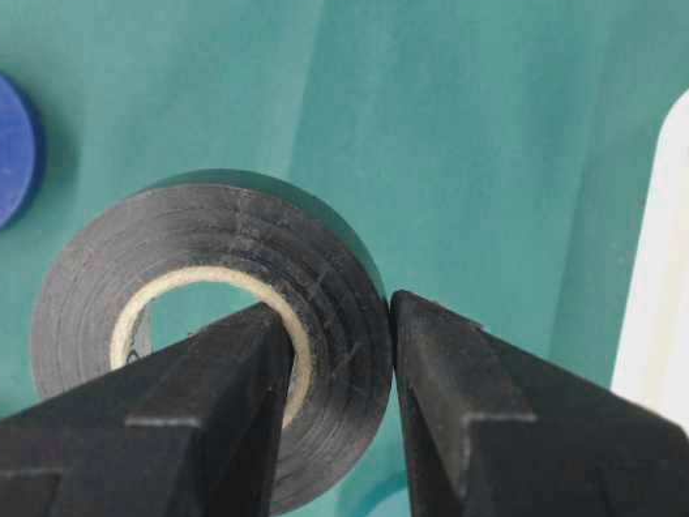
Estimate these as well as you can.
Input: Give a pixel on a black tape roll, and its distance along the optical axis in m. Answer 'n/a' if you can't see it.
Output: (342, 317), 0.140 m
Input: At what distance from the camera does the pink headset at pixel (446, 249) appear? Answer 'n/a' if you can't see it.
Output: n/a
